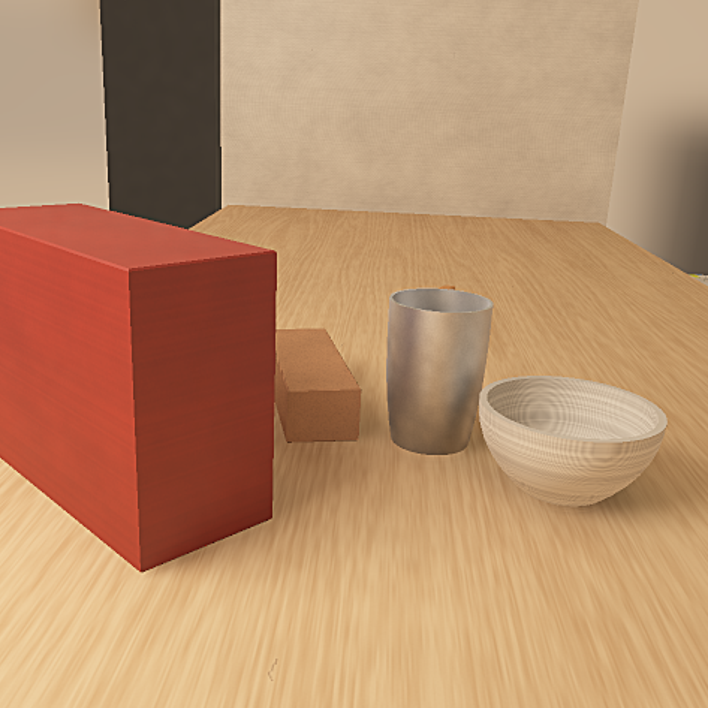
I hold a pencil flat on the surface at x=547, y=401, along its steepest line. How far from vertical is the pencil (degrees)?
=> 15°
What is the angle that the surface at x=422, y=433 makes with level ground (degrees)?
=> 81°
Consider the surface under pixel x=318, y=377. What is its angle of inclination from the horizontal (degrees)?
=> 0°
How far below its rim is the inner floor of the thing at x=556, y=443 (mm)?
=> 34 mm
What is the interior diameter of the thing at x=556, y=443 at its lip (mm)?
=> 75 mm
